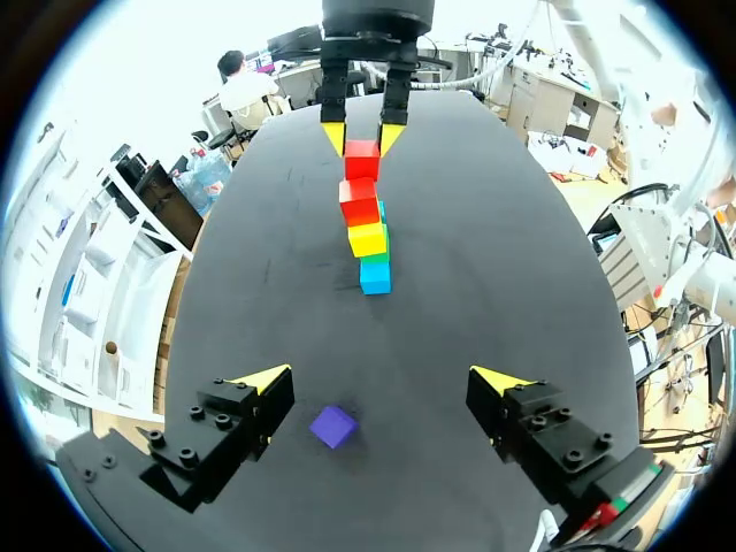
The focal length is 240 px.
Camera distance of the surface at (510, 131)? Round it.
Approximately 44 cm

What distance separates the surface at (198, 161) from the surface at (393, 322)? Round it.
Approximately 214 cm

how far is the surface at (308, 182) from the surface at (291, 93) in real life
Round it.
Approximately 284 cm

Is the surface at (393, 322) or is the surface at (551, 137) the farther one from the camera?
The surface at (551, 137)

